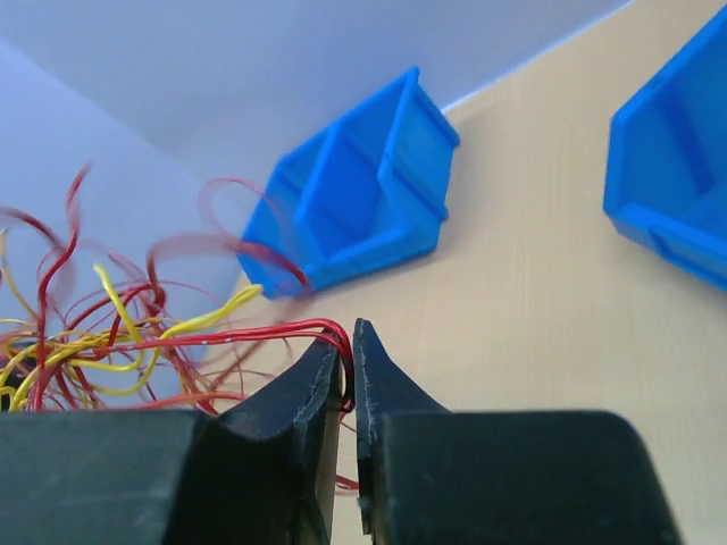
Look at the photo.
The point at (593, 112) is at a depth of 18.4 inches.
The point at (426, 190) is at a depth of 20.3 inches.
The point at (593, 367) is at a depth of 12.8 inches.
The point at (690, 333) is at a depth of 11.5 inches.
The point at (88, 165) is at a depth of 31.6 inches.
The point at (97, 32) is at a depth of 28.1 inches.
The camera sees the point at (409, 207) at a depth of 19.2 inches.
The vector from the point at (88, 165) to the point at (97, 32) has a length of 8.8 inches.
